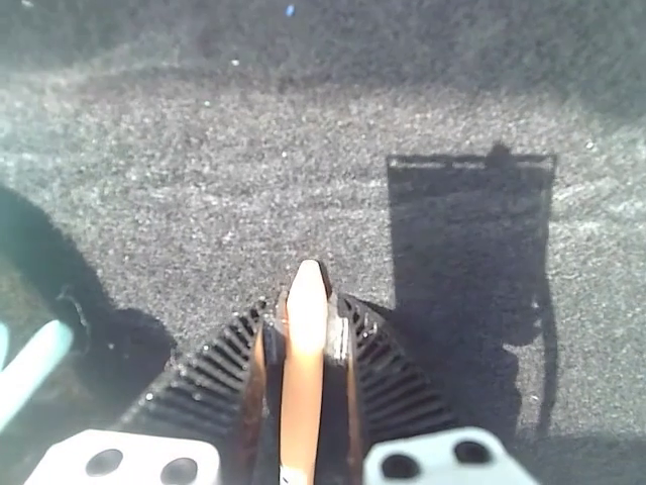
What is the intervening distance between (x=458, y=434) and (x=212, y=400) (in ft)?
0.16

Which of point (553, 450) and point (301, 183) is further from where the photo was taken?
point (553, 450)

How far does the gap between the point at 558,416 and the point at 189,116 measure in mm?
128

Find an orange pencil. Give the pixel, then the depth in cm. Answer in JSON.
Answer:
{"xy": [305, 345], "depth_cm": 11.9}

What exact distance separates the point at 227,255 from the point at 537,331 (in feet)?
0.27

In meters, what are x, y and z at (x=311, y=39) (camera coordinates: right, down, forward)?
(-0.001, -0.038, 0.089)

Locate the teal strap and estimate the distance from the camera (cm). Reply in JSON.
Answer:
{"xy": [30, 369], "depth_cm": 11.0}

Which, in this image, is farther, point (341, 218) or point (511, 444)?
point (511, 444)

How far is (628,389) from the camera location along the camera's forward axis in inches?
4.97

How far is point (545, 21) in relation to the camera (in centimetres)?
8.8

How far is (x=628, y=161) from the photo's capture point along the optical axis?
0.10m

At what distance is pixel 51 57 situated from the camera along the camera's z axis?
0.307ft

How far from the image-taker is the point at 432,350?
0.12 meters

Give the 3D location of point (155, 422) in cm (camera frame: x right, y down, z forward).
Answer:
(-3.2, 3.6, 9.0)

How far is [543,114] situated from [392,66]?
3.3cm

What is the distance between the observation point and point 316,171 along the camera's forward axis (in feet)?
0.33

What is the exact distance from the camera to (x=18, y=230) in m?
0.11

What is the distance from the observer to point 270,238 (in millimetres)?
110
